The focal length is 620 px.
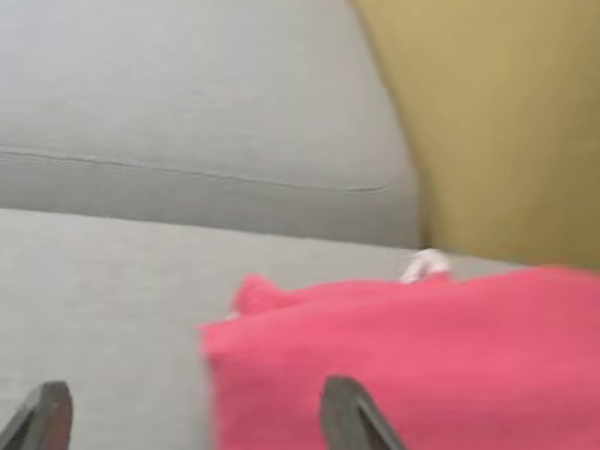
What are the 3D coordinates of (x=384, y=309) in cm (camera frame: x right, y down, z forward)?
(2.6, 2.7, 20.0)

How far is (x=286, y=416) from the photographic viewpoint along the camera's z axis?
0.578 feet

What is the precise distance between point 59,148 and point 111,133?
0.040m

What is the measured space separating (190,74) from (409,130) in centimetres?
25.0

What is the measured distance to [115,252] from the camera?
305 mm

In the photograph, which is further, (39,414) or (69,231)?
(69,231)

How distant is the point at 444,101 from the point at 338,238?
0.202 m

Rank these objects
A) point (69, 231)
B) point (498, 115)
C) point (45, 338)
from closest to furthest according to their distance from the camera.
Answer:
point (45, 338) → point (69, 231) → point (498, 115)

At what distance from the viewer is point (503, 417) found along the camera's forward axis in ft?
0.596

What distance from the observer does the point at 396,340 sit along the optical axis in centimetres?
19.2

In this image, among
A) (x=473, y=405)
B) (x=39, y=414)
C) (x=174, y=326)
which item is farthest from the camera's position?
(x=174, y=326)

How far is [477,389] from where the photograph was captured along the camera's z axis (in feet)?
0.600

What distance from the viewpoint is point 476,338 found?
19.6 cm

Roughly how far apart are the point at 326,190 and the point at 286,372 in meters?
0.319

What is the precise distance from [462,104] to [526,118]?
96mm

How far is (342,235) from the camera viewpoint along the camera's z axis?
49.3 centimetres

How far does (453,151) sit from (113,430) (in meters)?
0.450

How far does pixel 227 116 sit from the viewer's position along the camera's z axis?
50.7 cm

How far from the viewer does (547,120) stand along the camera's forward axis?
0.484 meters

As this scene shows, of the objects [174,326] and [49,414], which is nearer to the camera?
[49,414]

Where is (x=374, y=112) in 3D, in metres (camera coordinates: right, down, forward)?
(0.062, -0.096, 0.594)

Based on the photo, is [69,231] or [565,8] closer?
[69,231]

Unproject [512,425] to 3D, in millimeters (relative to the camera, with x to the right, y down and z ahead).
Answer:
(61, 57, 182)
